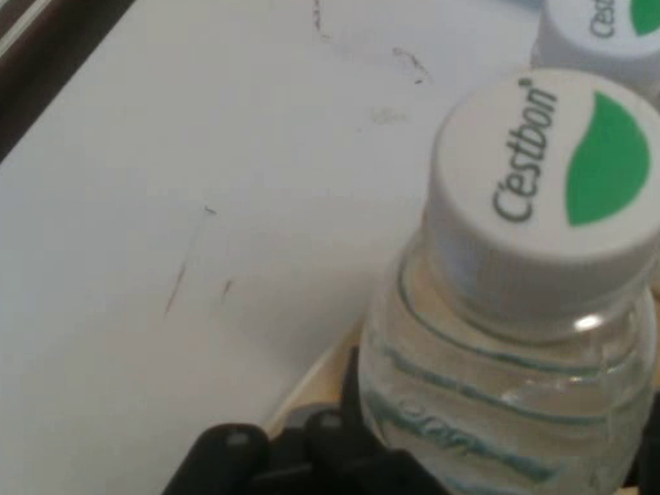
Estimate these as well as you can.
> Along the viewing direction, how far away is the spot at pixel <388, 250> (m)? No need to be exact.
around 0.37 meters
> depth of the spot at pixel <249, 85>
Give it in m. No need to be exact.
around 0.43 meters
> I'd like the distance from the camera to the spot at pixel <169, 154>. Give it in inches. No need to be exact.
around 16 inches
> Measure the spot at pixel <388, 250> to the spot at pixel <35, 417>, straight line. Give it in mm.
around 174 millimeters
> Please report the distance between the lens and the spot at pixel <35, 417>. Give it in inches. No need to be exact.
around 14 inches
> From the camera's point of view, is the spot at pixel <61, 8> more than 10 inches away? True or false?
true
